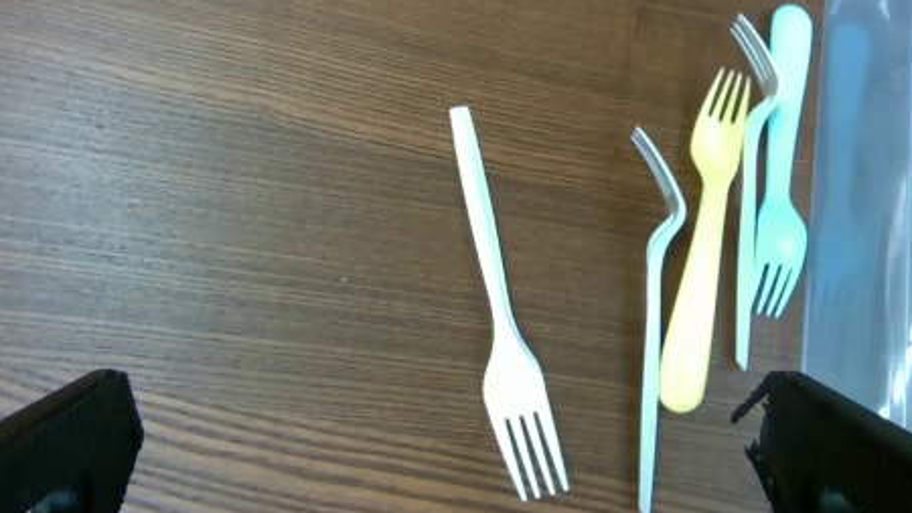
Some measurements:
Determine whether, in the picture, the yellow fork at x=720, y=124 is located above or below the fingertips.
In the picture, the yellow fork at x=720, y=124 is above the fingertips.
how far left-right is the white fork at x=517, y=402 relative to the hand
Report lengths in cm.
From here, 3 centimeters right.
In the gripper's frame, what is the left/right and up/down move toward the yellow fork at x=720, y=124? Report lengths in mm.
Move the gripper 129 millimeters right and 48 millimeters down.
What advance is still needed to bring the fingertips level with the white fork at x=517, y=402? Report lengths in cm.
About 14 centimeters along the axis.
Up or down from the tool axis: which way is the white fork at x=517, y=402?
For pointing at the white fork at x=517, y=402, the required vertical shift in the gripper's frame is down.
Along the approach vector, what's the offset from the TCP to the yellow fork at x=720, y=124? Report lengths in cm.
22 centimeters along the approach axis.
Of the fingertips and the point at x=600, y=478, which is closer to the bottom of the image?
The point at x=600, y=478 is closer to the bottom edge than the fingertips.
